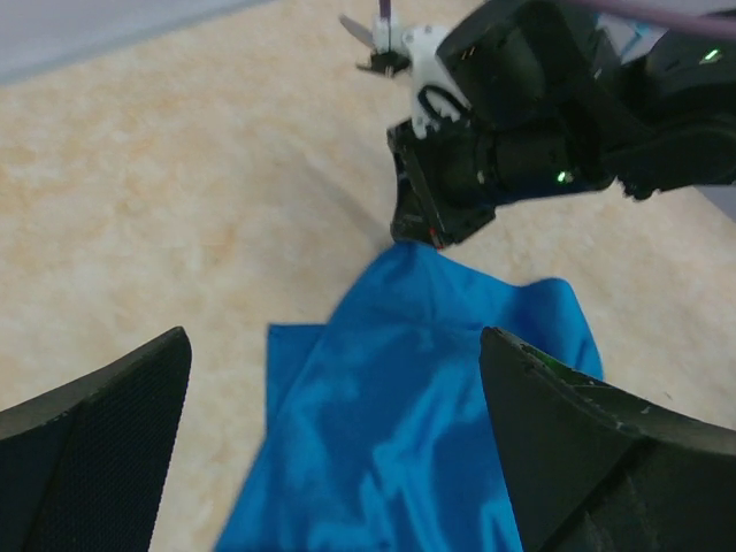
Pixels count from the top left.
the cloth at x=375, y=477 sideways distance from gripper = 31 mm to the right
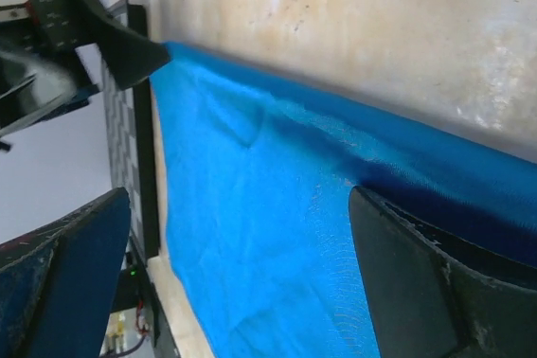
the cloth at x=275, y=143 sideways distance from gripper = 16 mm to the right
